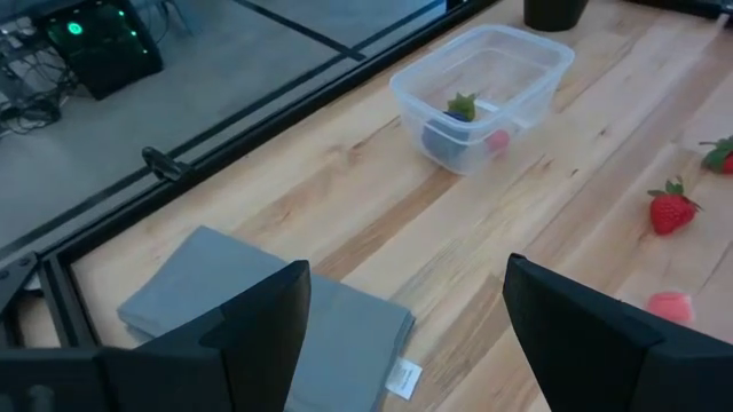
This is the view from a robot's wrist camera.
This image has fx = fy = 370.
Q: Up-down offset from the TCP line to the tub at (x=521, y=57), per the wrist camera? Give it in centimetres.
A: up by 7.5
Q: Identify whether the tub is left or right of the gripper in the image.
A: right
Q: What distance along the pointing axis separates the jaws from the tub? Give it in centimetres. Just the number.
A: 35.9
